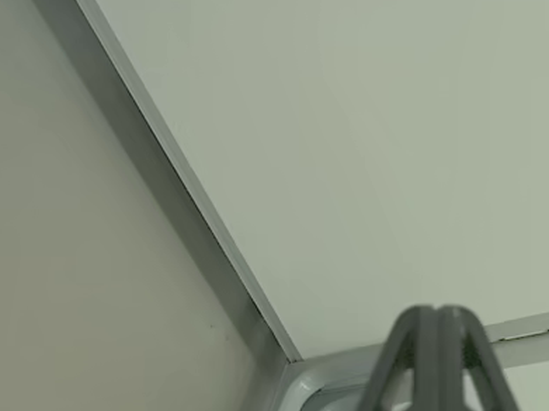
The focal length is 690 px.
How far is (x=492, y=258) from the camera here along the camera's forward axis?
2.675 feet

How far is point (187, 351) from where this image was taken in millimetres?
885

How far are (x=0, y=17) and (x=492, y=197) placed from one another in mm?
550

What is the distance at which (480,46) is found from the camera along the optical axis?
27.53 inches

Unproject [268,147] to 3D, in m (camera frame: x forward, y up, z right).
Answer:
(0.821, 0.066, -0.003)

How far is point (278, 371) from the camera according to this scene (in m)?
1.053

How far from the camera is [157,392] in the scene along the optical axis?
2.683 feet

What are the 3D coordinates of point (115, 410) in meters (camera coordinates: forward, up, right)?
(0.753, -0.217, -0.165)

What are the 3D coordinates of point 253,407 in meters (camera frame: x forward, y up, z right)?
(0.974, -0.285, -0.030)

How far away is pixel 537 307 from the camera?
2.736ft

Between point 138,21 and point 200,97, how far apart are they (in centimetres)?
9.7

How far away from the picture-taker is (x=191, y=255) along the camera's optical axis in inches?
37.70

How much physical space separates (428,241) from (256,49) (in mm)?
295

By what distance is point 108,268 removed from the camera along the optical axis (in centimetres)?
81.2

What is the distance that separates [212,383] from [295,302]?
0.151 m

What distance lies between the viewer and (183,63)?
79.8 cm
